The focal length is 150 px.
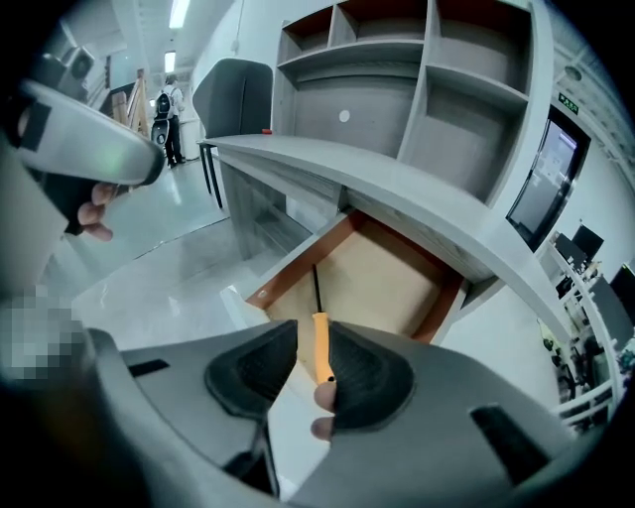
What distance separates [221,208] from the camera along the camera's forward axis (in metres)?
0.866

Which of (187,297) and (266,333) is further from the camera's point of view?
(187,297)

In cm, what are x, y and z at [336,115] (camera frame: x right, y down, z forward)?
(8.5, -56.0, 49.1)

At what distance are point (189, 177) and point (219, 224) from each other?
1.402 meters

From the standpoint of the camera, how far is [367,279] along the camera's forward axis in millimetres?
219

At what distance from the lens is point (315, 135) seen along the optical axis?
0.601 meters

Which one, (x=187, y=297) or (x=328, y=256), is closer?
(x=328, y=256)

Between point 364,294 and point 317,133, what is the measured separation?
721 mm

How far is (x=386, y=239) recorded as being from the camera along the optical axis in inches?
9.77

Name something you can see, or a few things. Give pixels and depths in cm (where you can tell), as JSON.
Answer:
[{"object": "screwdriver", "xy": [320, 347]}, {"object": "open drawer", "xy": [397, 282], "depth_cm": 20.9}]

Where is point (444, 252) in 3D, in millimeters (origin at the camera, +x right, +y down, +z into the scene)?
(154, 3, 148)

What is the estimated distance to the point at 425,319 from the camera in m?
0.171

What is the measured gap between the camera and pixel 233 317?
13.0 cm

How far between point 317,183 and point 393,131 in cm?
43.1

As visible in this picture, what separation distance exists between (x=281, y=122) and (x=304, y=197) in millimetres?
663

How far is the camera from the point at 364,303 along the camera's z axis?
0.664ft

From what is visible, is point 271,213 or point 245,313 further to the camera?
point 271,213

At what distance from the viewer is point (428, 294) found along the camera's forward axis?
190 millimetres
